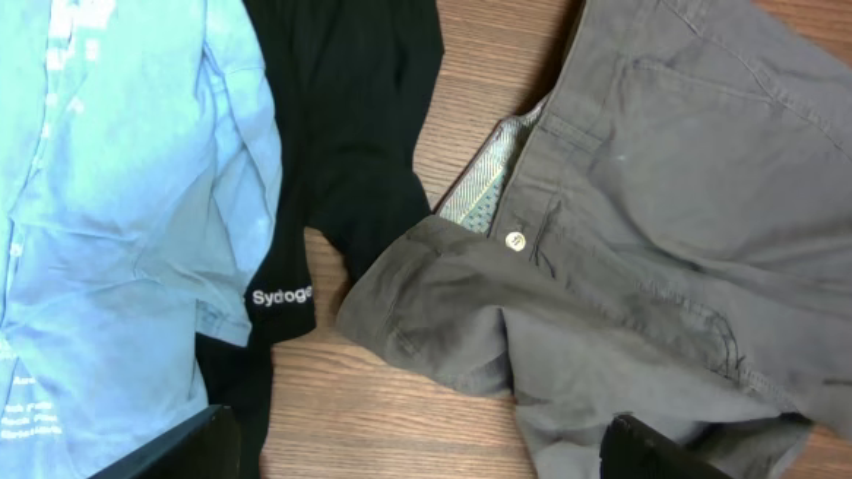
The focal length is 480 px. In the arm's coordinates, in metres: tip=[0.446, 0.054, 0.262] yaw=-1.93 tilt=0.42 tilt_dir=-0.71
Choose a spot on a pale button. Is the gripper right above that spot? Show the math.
Pale button: at (515, 238)
Going straight down, the gripper lands at: (371, 292)
Offset right in the picture ≈ 0.114 m
Offset up in the picture ≈ 0.036 m
Picture right, in the arm's axes = (cos(yaw), sin(yaw)) = (cos(-1.93), sin(-1.93)) = (-0.352, -0.936)
Picture up, in the arm's axes = (-sin(yaw), cos(yaw)) = (0.936, -0.352)
Move = offset right * picture right + offset up * picture up = 0.114 * (-0.352, -0.936) + 0.036 * (0.936, -0.352) = (-0.006, -0.119) m
Target = tip + move = (0.446, 0.054) + (-0.006, -0.119) = (0.440, -0.065) m
Distance to move = sqrt((-0.006)^2 + (-0.119)^2) = 0.119 m
Lined up (within 0.02 m)? 0.119 >= 0.02, so no
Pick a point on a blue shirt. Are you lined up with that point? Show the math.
Blue shirt: at (119, 139)
Going straight down, the gripper lands at: (371, 292)
Offset right in the picture ≈ -0.160 m
Offset up in the picture ≈ 0.098 m
Picture right, in the arm's axes = (cos(yaw), sin(yaw)) = (cos(-1.93), sin(-1.93)) = (-0.352, -0.936)
Picture up, in the arm's axes = (-sin(yaw), cos(yaw)) = (0.936, -0.352)
Move = offset right * picture right + offset up * picture up = -0.160 * (-0.352, -0.936) + 0.098 * (0.936, -0.352) = (0.148, 0.115) m
Target = tip + move = (0.446, 0.054) + (0.148, 0.115) = (0.594, 0.169) m
Distance to move = sqrt(0.148^2 + 0.115^2) = 0.187 m
Lined up (within 0.02 m)? 0.187 >= 0.02, so no
